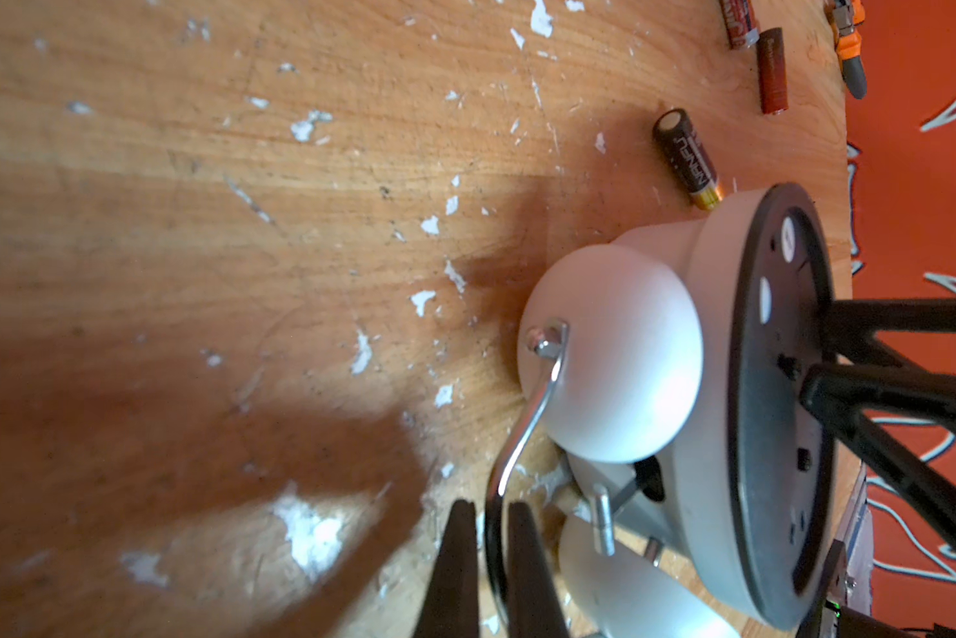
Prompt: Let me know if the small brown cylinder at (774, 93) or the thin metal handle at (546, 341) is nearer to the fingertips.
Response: thin metal handle

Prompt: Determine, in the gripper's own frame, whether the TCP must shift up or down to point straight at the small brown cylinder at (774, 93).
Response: up

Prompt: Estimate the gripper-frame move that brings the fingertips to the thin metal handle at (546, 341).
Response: right by 1.0 cm, then up by 3.1 cm, then forward by 2.1 cm

